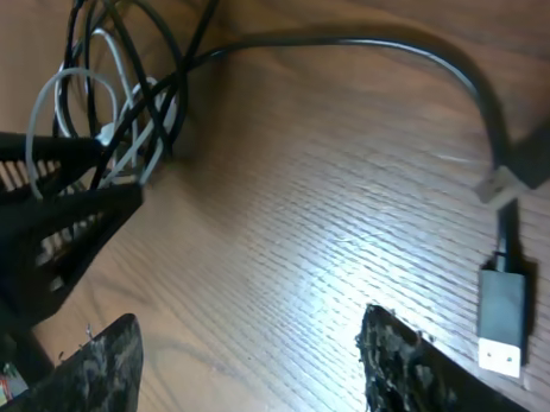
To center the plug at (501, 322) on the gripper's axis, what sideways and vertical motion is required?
9.3 centimeters right, 2.1 centimeters down
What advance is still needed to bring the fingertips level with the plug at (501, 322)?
Approximately 3.7 centimeters
